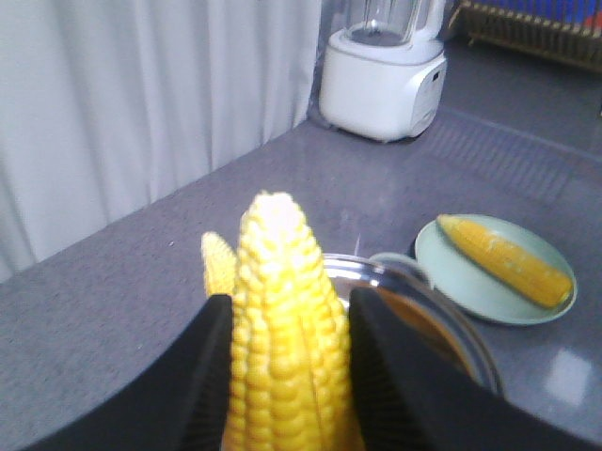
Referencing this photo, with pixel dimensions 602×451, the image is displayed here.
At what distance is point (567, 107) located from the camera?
1.116m

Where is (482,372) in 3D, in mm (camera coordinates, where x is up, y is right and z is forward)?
(-131, 152, 372)

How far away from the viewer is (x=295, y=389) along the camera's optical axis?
0.279ft

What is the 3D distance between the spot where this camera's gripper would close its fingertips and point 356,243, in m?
0.567

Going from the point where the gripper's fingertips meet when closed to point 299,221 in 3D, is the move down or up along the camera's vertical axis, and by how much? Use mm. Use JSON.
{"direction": "up", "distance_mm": 27}

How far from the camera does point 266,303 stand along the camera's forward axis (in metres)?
0.097

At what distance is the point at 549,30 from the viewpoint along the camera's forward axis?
1.156 m

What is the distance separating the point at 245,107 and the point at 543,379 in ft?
1.929

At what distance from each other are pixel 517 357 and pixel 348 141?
0.513m

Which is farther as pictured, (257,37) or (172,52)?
(257,37)

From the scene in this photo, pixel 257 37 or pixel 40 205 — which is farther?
pixel 257 37

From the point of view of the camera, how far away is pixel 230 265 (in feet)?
1.190

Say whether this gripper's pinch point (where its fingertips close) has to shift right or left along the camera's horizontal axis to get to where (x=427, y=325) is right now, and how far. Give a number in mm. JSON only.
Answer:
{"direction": "right", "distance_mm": 124}

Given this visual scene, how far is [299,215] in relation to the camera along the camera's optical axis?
0.376 ft

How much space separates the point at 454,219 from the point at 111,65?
0.494 m

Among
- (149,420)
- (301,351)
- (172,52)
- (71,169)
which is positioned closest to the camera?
(149,420)

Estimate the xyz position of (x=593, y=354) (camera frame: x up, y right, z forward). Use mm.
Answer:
(-174, 356, 551)

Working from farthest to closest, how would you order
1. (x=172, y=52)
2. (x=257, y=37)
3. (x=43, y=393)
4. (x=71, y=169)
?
1. (x=257, y=37)
2. (x=172, y=52)
3. (x=71, y=169)
4. (x=43, y=393)

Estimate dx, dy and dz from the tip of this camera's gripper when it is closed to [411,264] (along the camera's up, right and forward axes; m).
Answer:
(-0.029, 0.123, 0.352)

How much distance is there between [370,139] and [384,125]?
79 mm

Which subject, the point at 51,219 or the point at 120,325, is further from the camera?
the point at 51,219

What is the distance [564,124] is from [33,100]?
103.2cm

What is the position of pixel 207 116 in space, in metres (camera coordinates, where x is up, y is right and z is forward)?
(0.144, -0.130, 0.737)

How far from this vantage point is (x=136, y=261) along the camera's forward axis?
62.0cm

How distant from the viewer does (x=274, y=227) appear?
0.352ft

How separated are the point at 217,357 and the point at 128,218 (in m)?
0.647

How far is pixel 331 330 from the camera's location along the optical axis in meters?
0.095
